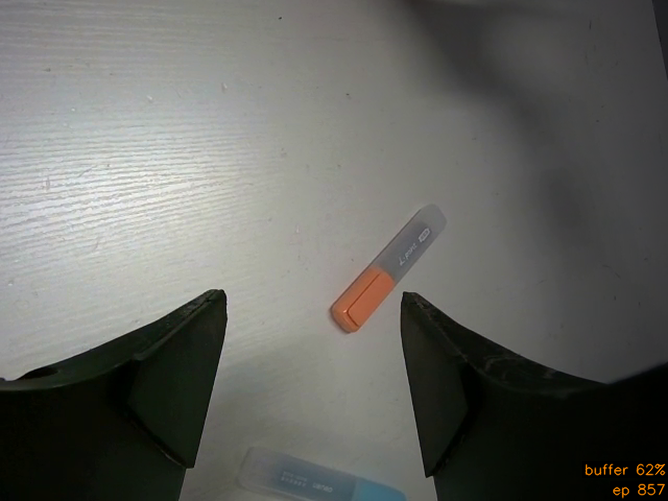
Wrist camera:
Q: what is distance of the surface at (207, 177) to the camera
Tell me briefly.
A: Around 24.3 cm.
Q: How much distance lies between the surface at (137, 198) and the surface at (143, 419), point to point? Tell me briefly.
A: Close to 16.8 cm.
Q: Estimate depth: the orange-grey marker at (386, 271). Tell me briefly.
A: Close to 28.5 cm.
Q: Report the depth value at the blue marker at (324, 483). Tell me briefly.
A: Somewhere near 25.1 cm.
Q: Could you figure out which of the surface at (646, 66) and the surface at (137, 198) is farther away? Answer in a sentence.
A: The farther one is the surface at (646, 66).
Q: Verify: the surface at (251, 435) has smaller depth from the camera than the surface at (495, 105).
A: Yes.
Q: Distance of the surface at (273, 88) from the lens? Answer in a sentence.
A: It's about 26.7 cm away.
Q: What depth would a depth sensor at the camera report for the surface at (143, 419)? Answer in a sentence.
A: The camera is 8.4 cm from the surface at (143, 419).
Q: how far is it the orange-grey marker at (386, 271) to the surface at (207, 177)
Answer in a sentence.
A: I get 13.3 cm.
